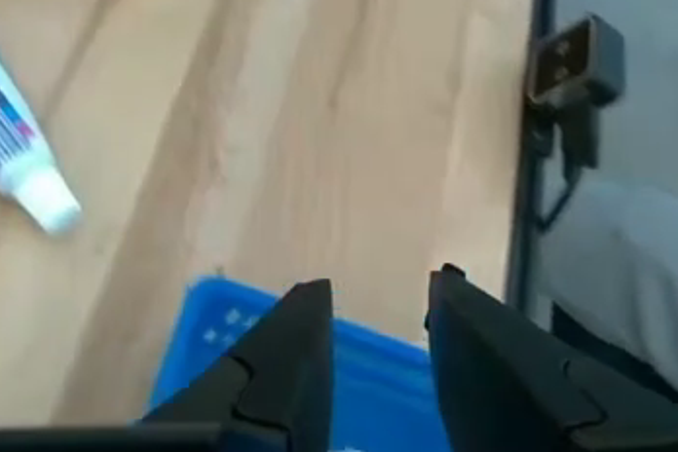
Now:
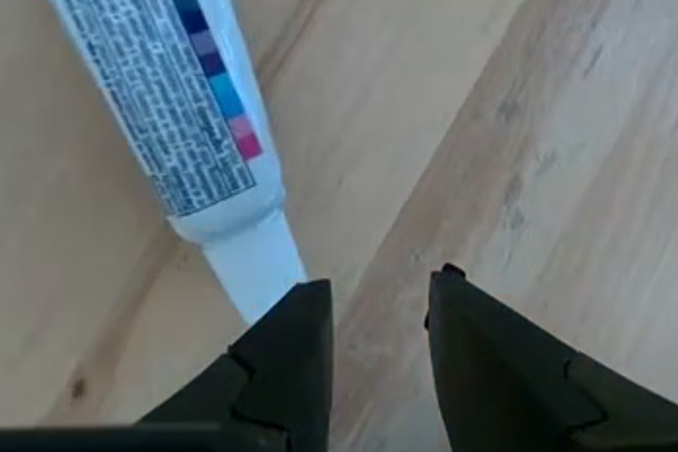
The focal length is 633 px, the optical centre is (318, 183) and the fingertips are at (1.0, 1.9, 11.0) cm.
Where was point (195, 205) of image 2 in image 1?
[1, 161]
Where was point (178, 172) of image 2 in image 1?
out of view
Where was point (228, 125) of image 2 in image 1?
[15, 126]
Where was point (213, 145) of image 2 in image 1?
[7, 134]
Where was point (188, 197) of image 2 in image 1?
out of view
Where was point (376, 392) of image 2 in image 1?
[155, 295]
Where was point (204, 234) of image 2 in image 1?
[11, 181]
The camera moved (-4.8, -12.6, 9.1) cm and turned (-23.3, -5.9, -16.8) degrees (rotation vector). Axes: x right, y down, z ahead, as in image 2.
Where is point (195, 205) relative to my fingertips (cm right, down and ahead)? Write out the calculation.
In image 1: (1, 161)
Lens distortion: small
Without the rotation = (1, 161) rotated by (23.3, 5.9, 16.8) degrees = (104, -199)
Parallax in y = -199 - 205 = -404 px
Pixels from centre = -199 - 183 = -382 px
Depth = (focal length * move down - pixels from centre * move ahead) / parallax = (633 * (-12.6) - (-382) * 9.1) / (-404) = (-7975.8 - (-3476.2)) / (-404) = -4499.6 / (-404) = 11.1 cm
Right of the camera = (x - centre x) * depth / focal length = (195 - 318) * 11.1 / 633 = -2.2 cm
Down from the camera = (y - centre y) * depth / focal length = (205 - 183) * 11.1 / 633 = 0.4 cm
Offset = (right, down, depth) - fingertips = (-2.2, 0.4, 11.1) - (1.0, 1.9, 11.0) = (-3.2, -1.5, 0.1) cm
Between the fingers? maybe
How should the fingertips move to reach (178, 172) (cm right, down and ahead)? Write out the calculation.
In image 1: out of view, so can't triangulate
Estimated depth: about 11.2 cm
Right of the camera = (x - centre x) * depth / focal length = (178 - 318) * 11.2 / 633 = -2.5 cm
Down from the camera = (y - centre y) * depth / focal length = (172 - 183) * 11.2 / 633 = -0.2 cm
Offset = (right, down, depth) - fingertips = (-2.5, -0.2, 11.2) - (1.0, 1.9, 11.0) = (-3.5, -2.1, 0.2) cm
Between the fingers? no
